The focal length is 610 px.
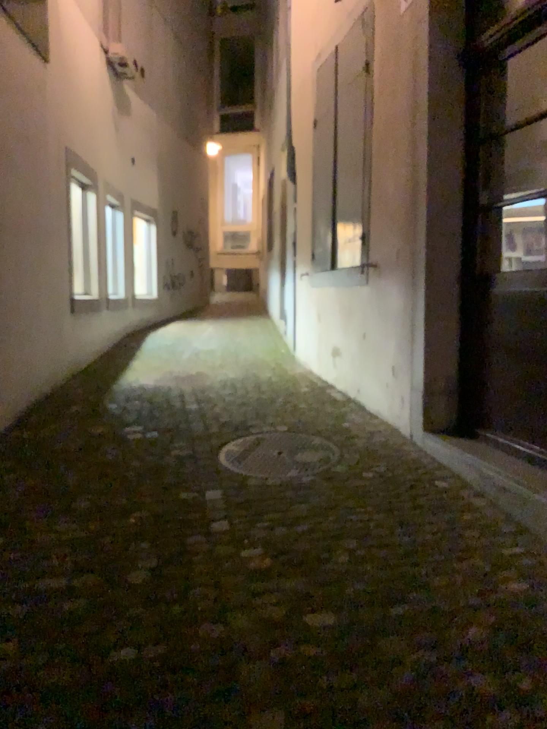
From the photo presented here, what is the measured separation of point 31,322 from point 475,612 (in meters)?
3.49

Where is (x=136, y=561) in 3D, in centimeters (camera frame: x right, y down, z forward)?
(-53, 80, 240)

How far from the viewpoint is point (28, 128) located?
424cm

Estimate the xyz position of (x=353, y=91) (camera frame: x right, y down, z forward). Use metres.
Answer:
(0.64, -2.10, 4.82)

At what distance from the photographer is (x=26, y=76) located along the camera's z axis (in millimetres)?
4219

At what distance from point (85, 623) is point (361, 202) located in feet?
11.2

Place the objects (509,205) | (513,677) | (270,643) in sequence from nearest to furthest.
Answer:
(513,677), (270,643), (509,205)

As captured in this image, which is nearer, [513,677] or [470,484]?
[513,677]

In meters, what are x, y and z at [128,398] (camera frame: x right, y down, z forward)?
(-1.11, 0.32, 4.69)

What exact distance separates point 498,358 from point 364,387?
4.42 feet

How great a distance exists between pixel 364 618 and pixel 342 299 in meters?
3.19

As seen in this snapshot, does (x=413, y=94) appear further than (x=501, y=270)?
Yes

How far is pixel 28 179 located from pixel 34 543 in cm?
272

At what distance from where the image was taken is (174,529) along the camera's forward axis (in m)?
2.65

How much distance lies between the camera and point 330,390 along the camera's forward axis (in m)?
4.93

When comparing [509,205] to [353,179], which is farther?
[353,179]

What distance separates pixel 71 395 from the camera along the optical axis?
4734 mm

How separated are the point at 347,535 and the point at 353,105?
140 inches

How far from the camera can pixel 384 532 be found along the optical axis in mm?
2604

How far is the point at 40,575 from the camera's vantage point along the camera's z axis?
2293mm

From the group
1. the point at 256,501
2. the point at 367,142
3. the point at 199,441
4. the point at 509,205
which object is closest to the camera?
the point at 256,501

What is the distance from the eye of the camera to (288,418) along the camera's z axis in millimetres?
4195

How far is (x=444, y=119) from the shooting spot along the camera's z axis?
3422 mm
